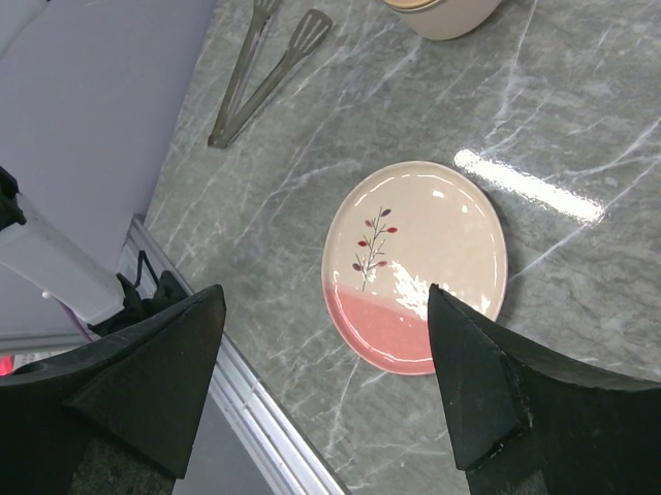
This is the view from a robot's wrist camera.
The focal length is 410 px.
The straight-line distance between the gripper tips and the plate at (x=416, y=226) is 27 centimetres.
